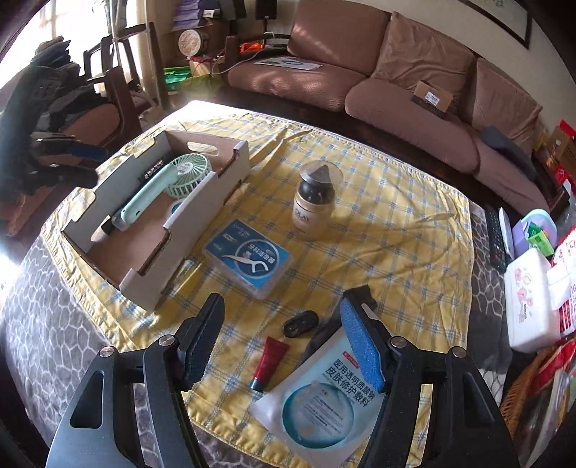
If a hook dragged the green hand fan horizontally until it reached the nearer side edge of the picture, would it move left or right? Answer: left
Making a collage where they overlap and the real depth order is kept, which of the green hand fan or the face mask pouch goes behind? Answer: the green hand fan
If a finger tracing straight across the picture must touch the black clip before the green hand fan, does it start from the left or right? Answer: right
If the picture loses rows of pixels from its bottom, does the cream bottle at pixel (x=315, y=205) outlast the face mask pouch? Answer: yes
